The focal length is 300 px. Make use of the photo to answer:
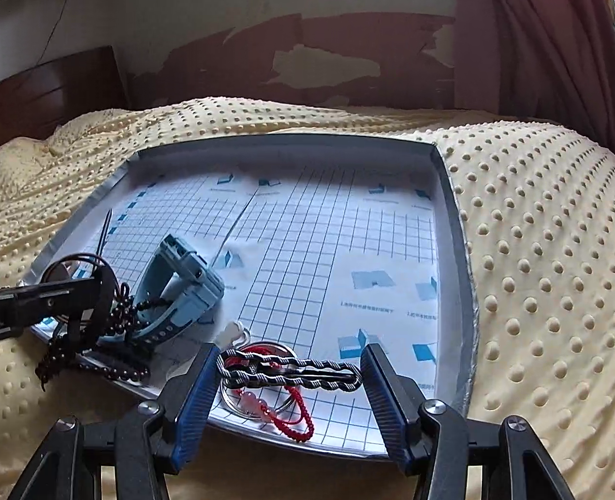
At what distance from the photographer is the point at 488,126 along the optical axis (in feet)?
0.965

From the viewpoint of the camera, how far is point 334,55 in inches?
32.61

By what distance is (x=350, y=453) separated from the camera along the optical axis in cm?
9.1

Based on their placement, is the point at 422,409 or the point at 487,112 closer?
the point at 422,409

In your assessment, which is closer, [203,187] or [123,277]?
[123,277]

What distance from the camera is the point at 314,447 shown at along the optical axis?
9.4cm

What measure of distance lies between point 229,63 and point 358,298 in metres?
1.142

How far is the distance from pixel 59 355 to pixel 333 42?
3.399ft

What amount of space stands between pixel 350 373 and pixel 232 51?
1.195m

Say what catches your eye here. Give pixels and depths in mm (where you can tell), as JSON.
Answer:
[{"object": "blue watch", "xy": [179, 290], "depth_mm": 159}, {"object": "red string bracelet", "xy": [295, 414]}, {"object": "black-and-white braided cord", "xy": [295, 373]}, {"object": "dotted cream bedspread", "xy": [561, 276]}, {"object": "beads", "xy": [68, 353], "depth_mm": 118}]

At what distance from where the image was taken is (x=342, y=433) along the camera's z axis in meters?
0.123

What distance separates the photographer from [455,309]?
14.7 cm

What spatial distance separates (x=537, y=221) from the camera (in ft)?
0.615

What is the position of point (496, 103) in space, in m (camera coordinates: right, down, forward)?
(0.529, -0.419, 0.632)

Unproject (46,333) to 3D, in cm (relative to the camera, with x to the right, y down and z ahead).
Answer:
(-18.2, 5.5, 14.2)

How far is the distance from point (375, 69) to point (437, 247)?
0.846 metres

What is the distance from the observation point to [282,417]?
0.421ft

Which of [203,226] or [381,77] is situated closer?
[203,226]
